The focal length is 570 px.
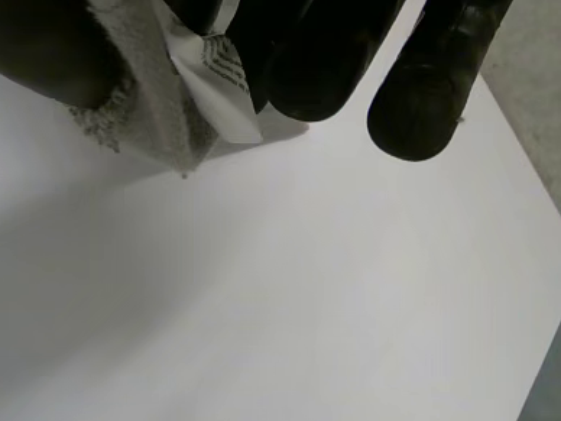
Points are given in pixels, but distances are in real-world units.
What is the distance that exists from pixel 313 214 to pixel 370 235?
0.06 metres

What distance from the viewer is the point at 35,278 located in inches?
10.47

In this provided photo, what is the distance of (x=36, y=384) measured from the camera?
0.838 ft

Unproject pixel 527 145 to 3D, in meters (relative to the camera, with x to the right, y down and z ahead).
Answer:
(0.288, -0.078, 0.687)

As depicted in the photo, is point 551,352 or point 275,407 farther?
point 551,352

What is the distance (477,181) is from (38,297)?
44.5 centimetres

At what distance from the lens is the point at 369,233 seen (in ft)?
1.43

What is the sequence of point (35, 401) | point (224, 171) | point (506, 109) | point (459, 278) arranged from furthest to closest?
point (506, 109) → point (459, 278) → point (224, 171) → point (35, 401)

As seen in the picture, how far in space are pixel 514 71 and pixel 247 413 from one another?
52.0 centimetres

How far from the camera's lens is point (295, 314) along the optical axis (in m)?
0.37

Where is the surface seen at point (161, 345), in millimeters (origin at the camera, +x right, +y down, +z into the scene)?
(-63, 70, 300)

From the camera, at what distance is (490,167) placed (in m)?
0.61

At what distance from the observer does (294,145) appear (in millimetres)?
411

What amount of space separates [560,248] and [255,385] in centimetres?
47.3

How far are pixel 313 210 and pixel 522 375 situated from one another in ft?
0.87

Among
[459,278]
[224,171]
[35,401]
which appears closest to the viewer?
[35,401]

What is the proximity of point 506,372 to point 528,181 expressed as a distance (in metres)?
0.24

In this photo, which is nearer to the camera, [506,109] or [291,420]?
[291,420]

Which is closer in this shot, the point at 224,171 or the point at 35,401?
the point at 35,401

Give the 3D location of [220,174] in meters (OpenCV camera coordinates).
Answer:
(-0.038, -0.023, 0.359)

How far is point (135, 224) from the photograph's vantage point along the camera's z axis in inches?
12.23

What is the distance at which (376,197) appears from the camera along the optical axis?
0.46 meters

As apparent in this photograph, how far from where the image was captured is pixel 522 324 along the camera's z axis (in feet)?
1.81
